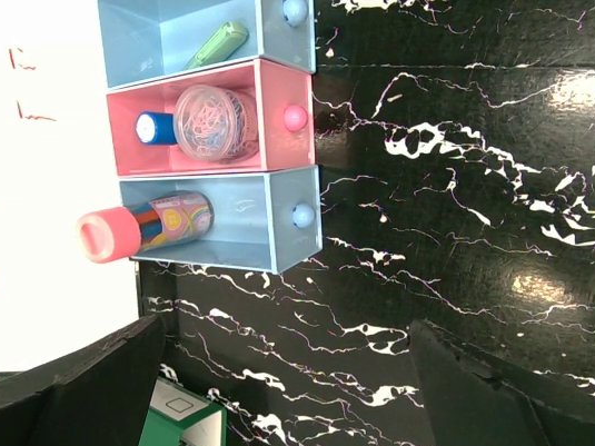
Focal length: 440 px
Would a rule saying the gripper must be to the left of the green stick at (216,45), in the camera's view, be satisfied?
No
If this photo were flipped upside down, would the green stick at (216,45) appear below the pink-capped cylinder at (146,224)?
Yes
